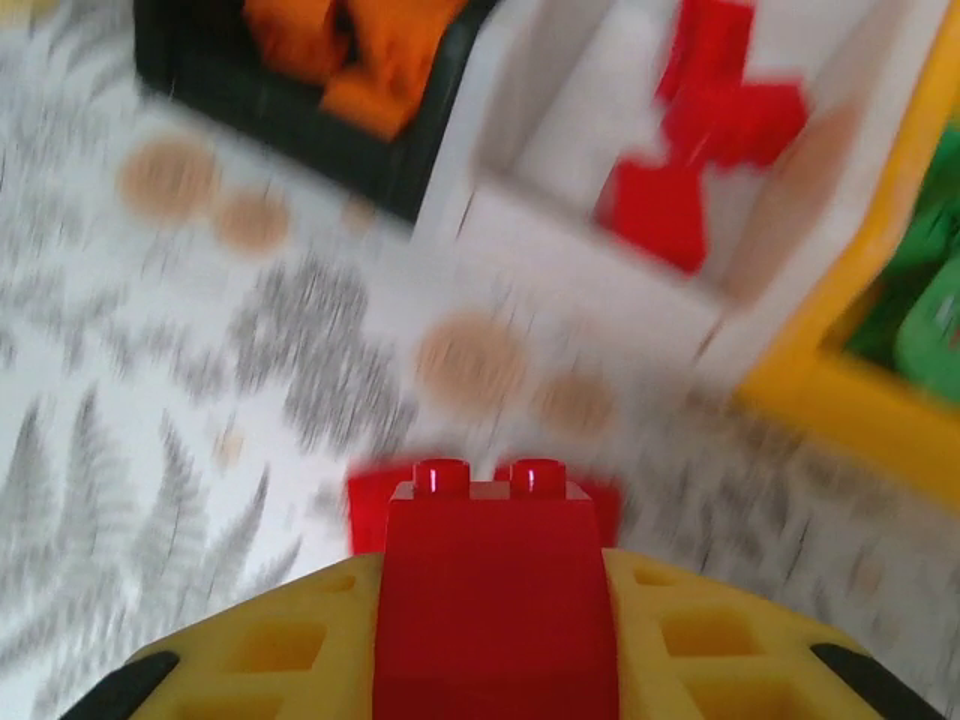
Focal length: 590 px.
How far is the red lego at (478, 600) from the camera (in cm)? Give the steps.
True span ~ 2.9 cm
Edges: (380, 600), (609, 600)
Apparent span = 609 - 380 = 229 px
Distance = focal length * true span / apparent span = 590 * 2.9 / 229 = 7.5 cm
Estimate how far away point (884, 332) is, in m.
0.205
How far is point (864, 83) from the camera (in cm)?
18.6
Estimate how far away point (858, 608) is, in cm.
20.4
